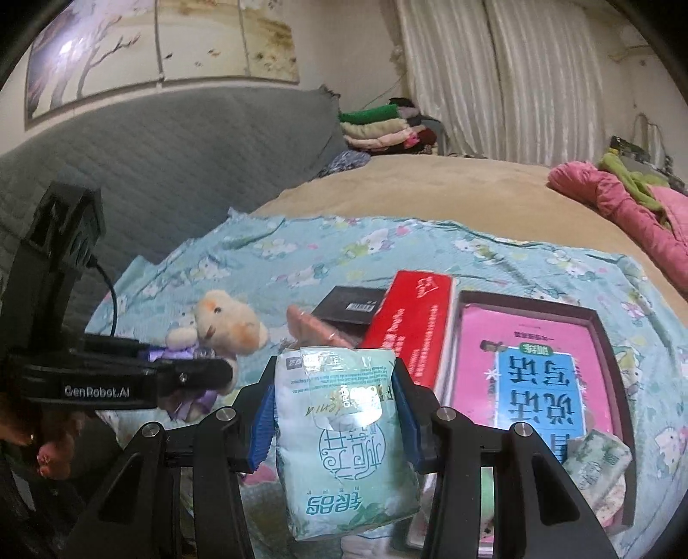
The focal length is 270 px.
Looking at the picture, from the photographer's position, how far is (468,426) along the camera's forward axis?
70 millimetres

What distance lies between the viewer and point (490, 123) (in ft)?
6.295

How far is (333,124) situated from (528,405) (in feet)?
6.116

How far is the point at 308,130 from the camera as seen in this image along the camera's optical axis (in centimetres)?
129.9

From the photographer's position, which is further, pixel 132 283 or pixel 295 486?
pixel 132 283

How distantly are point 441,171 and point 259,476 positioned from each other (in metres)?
1.288

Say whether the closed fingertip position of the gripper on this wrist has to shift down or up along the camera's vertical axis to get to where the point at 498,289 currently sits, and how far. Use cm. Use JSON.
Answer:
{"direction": "up", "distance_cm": 4.5}

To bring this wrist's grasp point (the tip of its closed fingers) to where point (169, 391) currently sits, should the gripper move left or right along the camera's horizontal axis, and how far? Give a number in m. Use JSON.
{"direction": "left", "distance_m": 0.091}

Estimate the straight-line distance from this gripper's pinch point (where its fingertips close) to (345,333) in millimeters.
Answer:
151

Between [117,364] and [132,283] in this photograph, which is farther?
[132,283]

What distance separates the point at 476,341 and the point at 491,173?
3.719 ft

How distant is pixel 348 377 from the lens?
0.099m

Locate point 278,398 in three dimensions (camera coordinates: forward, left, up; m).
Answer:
(0.094, 0.023, -0.039)

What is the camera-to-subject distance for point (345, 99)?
220.8 cm

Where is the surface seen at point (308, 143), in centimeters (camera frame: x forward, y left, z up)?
(129.1, 17.2, 83.4)

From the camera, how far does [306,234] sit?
0.655 m

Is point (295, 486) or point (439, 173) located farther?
point (439, 173)

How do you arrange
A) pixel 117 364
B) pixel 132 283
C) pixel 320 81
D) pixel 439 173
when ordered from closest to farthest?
1. pixel 117 364
2. pixel 132 283
3. pixel 439 173
4. pixel 320 81

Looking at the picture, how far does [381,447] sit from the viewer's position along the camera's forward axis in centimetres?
8.7

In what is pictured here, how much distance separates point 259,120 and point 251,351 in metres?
1.177

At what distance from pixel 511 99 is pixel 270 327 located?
2.951 metres

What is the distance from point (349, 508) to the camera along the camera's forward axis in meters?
0.071

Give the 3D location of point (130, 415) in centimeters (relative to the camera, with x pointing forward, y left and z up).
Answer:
(25.9, 29.6, -17.1)

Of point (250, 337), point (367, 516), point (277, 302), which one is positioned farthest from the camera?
point (277, 302)

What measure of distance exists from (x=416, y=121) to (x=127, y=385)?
2652 mm

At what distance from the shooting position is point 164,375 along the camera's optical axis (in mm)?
110

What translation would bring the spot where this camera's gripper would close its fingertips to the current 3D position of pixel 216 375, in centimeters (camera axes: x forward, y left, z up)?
(2.1, 7.9, -1.5)
